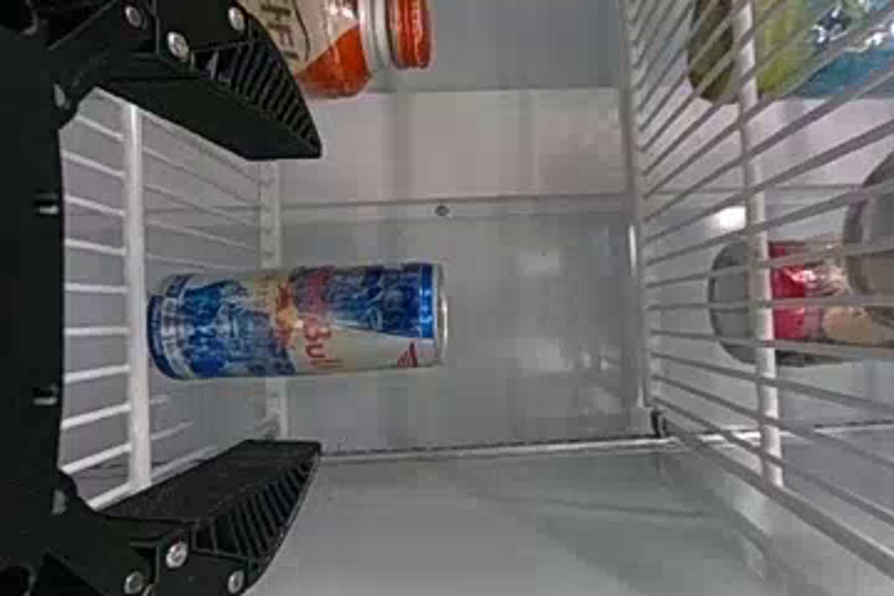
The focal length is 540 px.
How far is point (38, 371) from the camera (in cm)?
8.1
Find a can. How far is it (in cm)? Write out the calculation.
Pixel: (299, 321)
Endpoints: (150, 330), (445, 312)
Size in the image = sqrt((445 - 150)^2 + (330 - 312)^2) = 296 px
Physical size ≈ 13.1 cm
Distance from the camera = focal length * physical size / size in the image = 540 * 13.1 / 296 = 23.9 cm
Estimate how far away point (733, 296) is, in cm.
27.0
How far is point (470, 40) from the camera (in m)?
0.42
